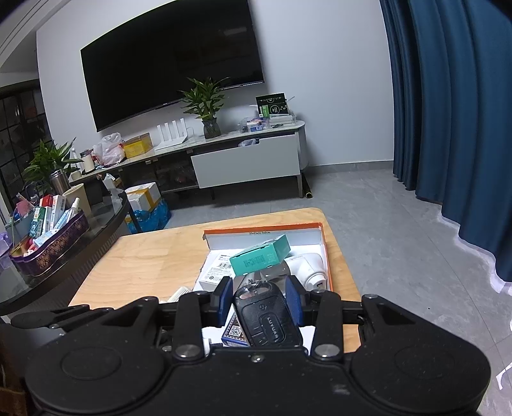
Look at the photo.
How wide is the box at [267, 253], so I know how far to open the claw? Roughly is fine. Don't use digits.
Three centimetres
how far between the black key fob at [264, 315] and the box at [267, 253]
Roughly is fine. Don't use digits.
Twenty-one centimetres
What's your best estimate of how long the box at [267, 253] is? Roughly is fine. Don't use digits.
Nine centimetres
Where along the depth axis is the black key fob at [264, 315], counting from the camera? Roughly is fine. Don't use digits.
Eleven centimetres
